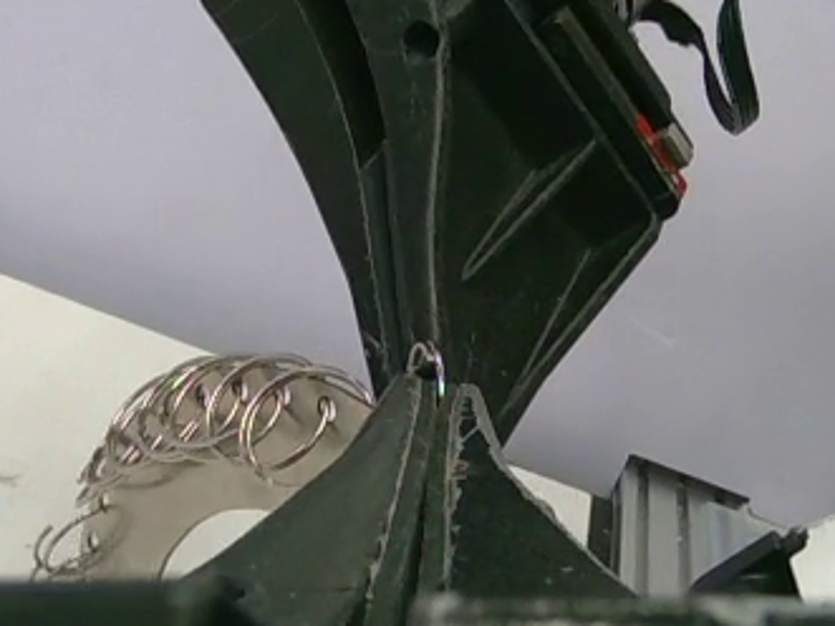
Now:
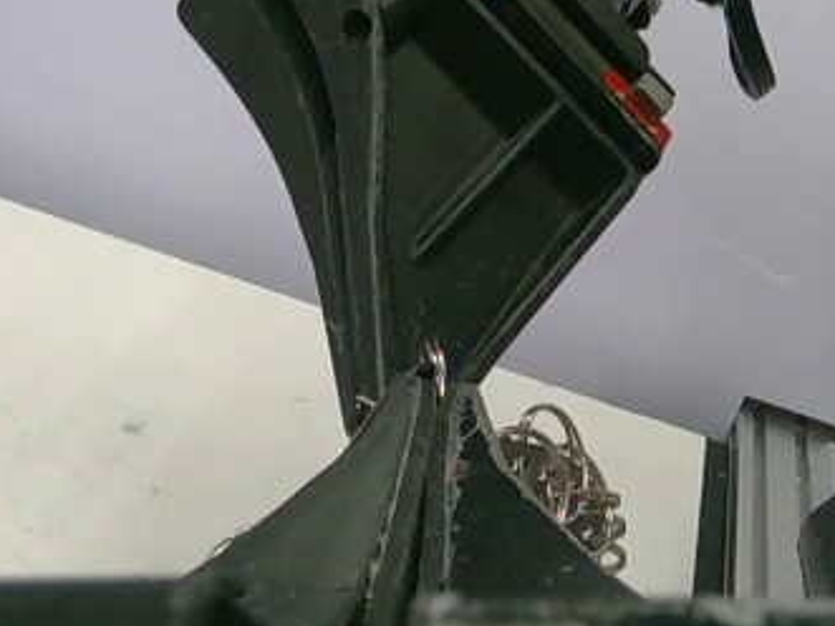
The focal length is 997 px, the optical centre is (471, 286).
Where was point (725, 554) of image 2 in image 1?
hidden
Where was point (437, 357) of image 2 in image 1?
moved
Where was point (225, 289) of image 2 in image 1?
[111, 331]
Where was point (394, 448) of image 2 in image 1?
on the gripper
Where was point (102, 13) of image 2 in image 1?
out of view
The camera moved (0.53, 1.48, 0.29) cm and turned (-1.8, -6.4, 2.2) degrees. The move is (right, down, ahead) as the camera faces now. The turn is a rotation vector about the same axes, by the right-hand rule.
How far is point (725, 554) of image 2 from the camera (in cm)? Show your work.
In image 1: hidden, so can't triangulate
Estimated depth ≈ 57.2 cm
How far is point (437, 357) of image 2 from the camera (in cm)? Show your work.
In image 1: it moved, so can't triangulate
Estimated depth ≈ 17.4 cm
